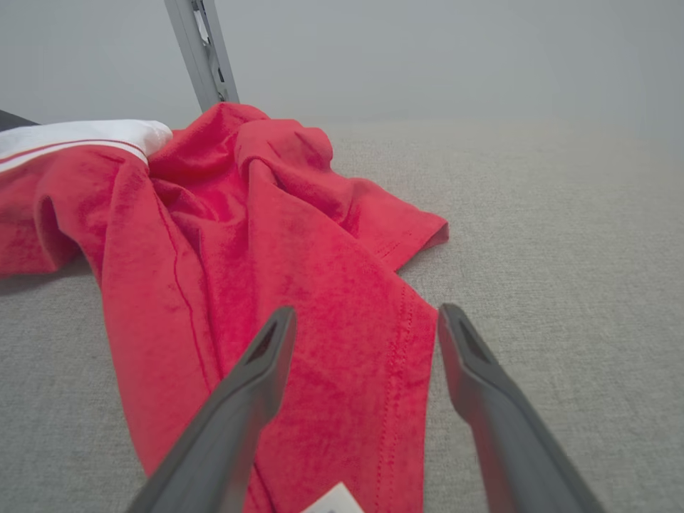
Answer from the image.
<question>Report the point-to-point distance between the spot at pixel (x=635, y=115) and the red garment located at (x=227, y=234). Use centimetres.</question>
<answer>72.6 cm.</answer>
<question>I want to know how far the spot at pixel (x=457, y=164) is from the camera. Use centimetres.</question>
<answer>27.7 cm.</answer>
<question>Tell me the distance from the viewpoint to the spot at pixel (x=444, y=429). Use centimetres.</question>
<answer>12.5 cm.</answer>
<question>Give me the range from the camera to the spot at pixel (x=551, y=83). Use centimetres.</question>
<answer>56.8 cm.</answer>
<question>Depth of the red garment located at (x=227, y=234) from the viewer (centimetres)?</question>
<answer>18.5 cm.</answer>
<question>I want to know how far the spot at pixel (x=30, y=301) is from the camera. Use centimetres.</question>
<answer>18.6 cm.</answer>
